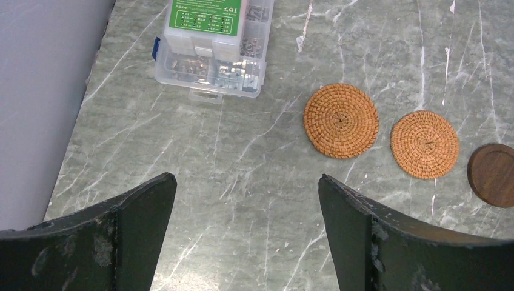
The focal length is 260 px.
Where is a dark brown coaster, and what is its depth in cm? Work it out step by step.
Pixel: (491, 160)
Endpoints: (490, 143), (490, 204)
Apparent size = 204 - 143 = 61 px
Real size ~ 8.6 cm
Distance from the camera = focal length * real size / apparent size = 260 * 8.6 / 61 = 36.7 cm
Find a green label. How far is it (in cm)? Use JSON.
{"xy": [200, 15], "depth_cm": 28.8}
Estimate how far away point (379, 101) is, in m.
0.379
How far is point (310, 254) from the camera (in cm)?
34.3
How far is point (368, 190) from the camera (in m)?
0.360
